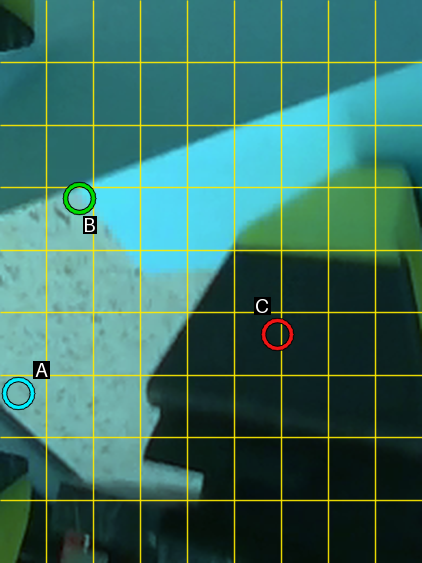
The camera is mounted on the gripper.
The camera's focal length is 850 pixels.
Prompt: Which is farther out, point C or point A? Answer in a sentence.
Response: Between point C and point A, the more distant from the lens is point A.

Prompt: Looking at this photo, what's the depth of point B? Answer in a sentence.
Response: The photo places point B at a depth of 9.1 in.

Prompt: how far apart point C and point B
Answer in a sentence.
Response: Between point C and point B, the distance is 3.6 in.

